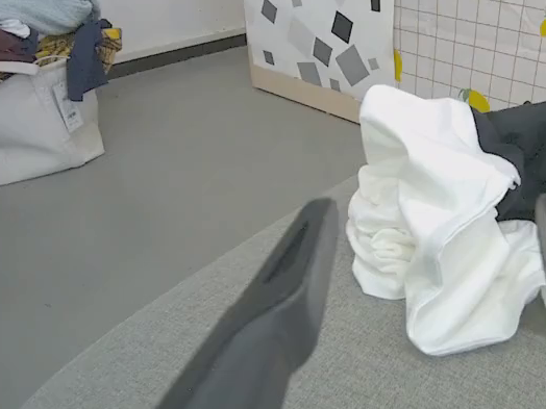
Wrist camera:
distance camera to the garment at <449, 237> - 0.27 meters
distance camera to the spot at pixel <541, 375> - 0.26 meters
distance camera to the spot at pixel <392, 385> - 0.27 meters
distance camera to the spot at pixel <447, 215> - 0.28 meters
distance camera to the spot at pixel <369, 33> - 1.24 meters
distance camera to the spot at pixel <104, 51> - 1.32 meters
